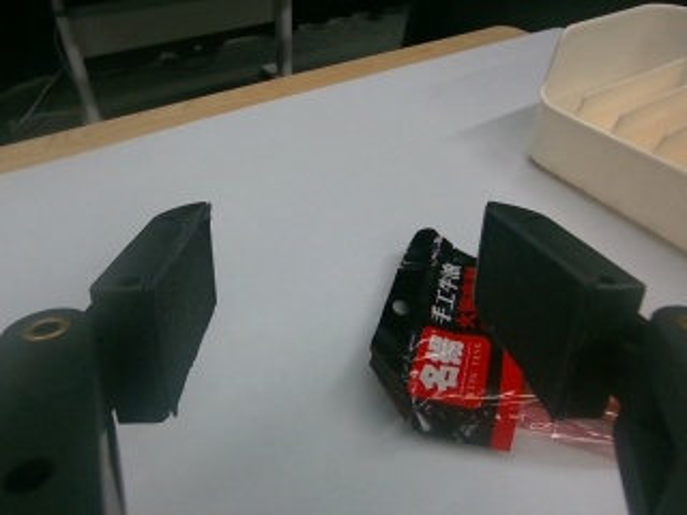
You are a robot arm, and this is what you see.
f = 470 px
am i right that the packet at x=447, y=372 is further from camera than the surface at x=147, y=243 Yes
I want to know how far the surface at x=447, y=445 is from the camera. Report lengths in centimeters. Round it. 20 cm
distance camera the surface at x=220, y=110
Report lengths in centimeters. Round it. 43 cm
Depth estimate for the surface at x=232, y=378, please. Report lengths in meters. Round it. 0.21 m
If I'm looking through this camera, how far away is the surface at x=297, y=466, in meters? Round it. 0.19 m
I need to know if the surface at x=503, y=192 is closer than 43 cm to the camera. Yes
